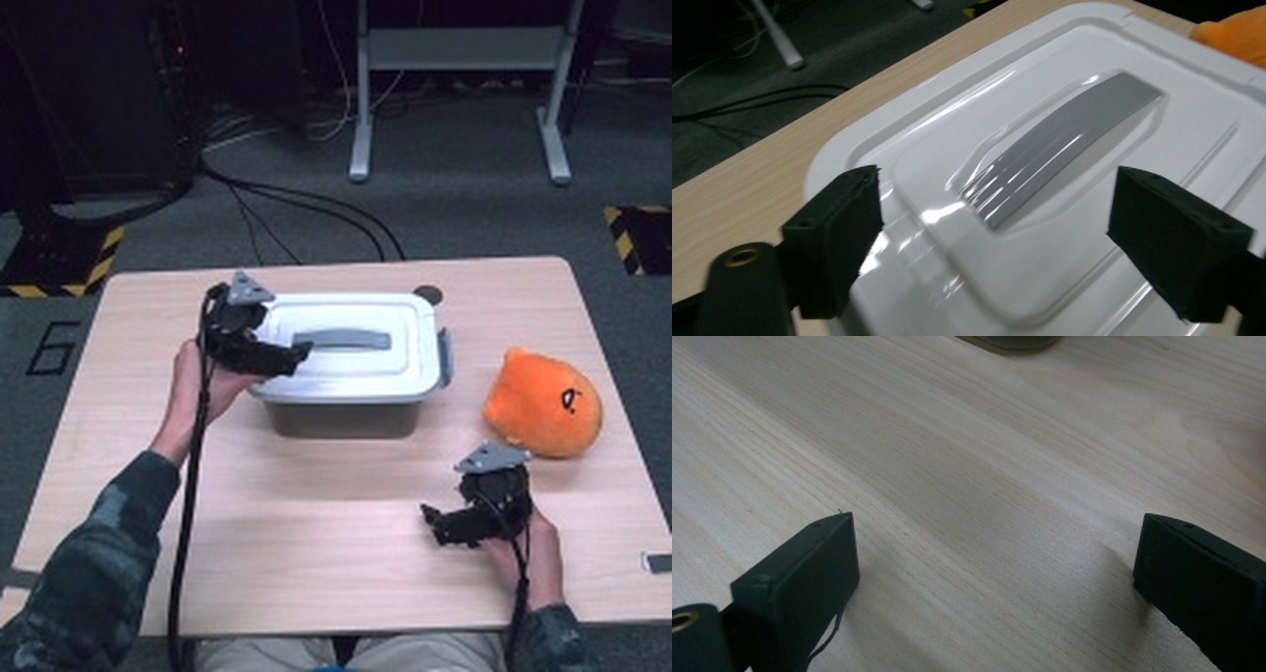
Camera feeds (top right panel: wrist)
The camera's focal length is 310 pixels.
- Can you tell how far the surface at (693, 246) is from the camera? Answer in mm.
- 281 mm.
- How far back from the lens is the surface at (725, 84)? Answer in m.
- 1.450 m.
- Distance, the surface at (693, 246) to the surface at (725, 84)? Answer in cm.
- 155.9 cm.
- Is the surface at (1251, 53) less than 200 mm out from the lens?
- No.
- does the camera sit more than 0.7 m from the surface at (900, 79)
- No.
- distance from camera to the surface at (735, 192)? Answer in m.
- 0.312 m.
